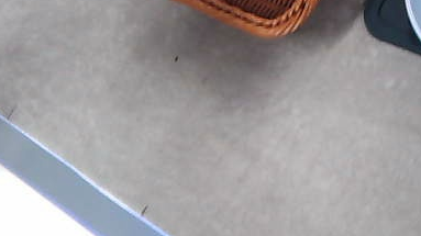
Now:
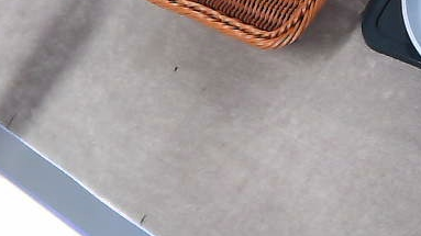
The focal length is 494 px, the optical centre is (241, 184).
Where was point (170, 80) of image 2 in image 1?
[171, 71]
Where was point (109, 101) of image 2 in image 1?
[109, 92]
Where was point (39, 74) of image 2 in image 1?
[39, 64]
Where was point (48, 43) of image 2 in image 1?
[48, 33]
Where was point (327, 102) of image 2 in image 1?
[328, 92]
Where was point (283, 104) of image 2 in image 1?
[284, 94]
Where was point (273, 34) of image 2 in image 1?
[274, 22]
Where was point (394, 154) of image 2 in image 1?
[395, 144]
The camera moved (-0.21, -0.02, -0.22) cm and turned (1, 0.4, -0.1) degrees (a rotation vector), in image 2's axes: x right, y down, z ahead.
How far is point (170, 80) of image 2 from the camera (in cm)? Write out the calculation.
Match in image 1: (171, 71)
Lens distortion: small
Corrected for the turn = (171, 71) rotated by (-1, -0.4, 0.1) degrees = (168, 80)
Shift in x = 168 − 170 = -2 px, too small to triangulate
Depth by eye ≈ 50.7 cm
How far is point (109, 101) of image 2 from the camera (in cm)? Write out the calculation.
Match in image 1: (109, 92)
Lens distortion: small
Corrected for the turn = (109, 92) rotated by (-1, -0.4, 0.1) degrees = (106, 100)
Shift in x = 106 − 109 = -3 px, too small to triangulate
Depth by eye ≈ 52.9 cm
